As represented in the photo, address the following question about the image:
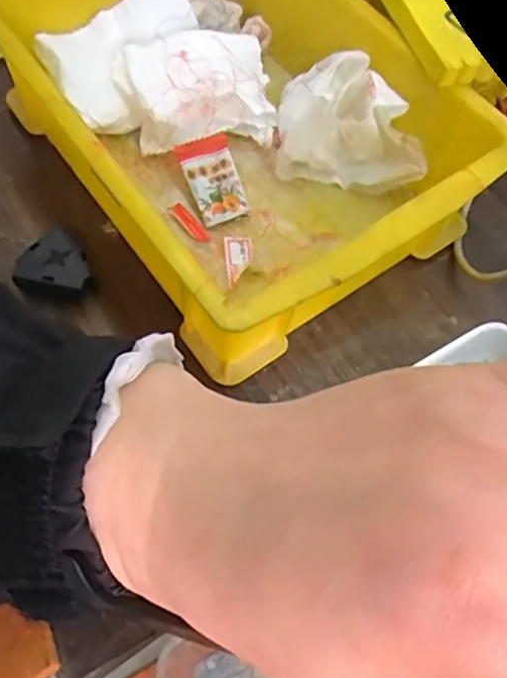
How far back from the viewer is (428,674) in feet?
0.353

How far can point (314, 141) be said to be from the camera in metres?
0.329

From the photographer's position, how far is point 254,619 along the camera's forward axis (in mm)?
126

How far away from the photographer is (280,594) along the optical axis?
0.123m

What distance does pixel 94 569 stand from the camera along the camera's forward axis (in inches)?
5.93

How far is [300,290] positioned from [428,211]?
0.233ft

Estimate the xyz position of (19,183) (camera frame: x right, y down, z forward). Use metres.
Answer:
(-0.135, -0.090, 0.343)

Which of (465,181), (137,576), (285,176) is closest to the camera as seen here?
(137,576)

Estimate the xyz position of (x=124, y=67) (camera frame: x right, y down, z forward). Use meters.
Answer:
(-0.074, -0.155, 0.338)

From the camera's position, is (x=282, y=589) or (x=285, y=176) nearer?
(x=282, y=589)

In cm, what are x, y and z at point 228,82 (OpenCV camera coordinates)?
(-1.4, -14.1, 32.5)

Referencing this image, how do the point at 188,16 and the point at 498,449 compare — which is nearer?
the point at 498,449

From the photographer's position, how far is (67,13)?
1.101ft

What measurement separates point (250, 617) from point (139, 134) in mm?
305

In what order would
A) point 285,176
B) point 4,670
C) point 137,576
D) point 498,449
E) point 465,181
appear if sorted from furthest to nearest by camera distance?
1. point 285,176
2. point 465,181
3. point 4,670
4. point 137,576
5. point 498,449

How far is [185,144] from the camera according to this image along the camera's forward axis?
328 millimetres

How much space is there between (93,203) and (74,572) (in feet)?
0.740

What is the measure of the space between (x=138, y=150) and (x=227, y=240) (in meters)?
0.084

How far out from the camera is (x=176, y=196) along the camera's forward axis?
0.338 m

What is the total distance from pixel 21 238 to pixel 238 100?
0.143 m

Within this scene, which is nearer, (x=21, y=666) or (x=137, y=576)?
(x=137, y=576)

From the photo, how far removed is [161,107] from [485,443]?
0.873 feet

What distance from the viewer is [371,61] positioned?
319 millimetres
